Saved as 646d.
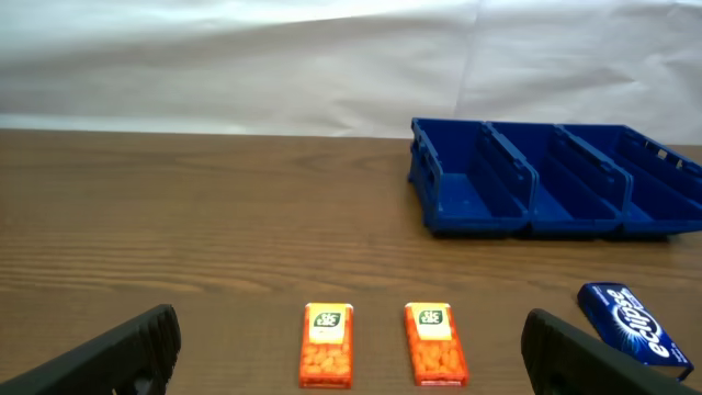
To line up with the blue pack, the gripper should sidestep right.
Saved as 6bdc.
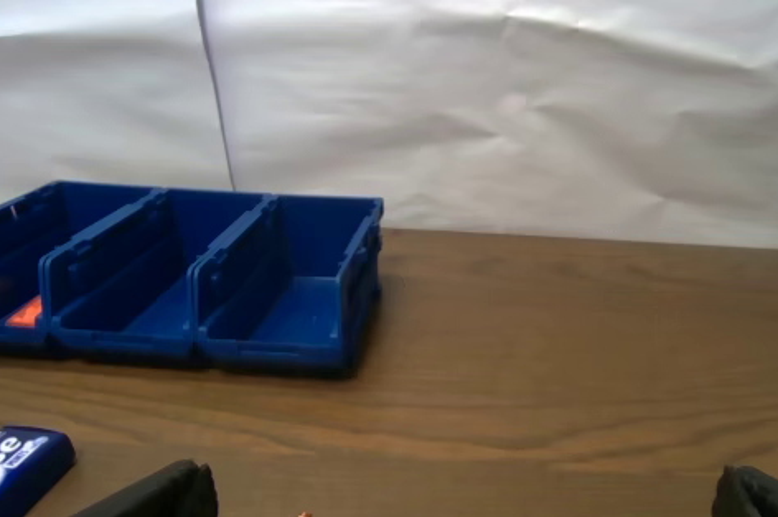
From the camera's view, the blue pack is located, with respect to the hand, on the left.
